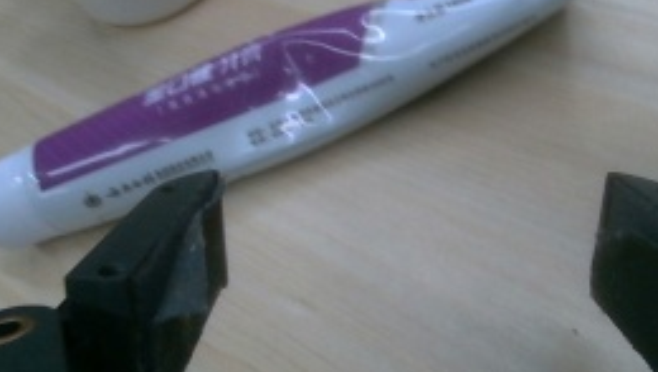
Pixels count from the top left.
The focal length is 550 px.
| the spot at pixel (72,206) depth | 16.3 centimetres |
| distance between the spot at pixel (363,178) and the spot at pixel (547,39) | 7.7 centimetres |
| range to the spot at pixel (446,92) | 17.3 centimetres |
| range the spot at pixel (241,67) to the spot at pixel (196,69) | 1.4 centimetres |
| the spot at pixel (547,39) range from camera | 17.4 centimetres |
| depth to the spot at pixel (196,69) | 16.4 centimetres |
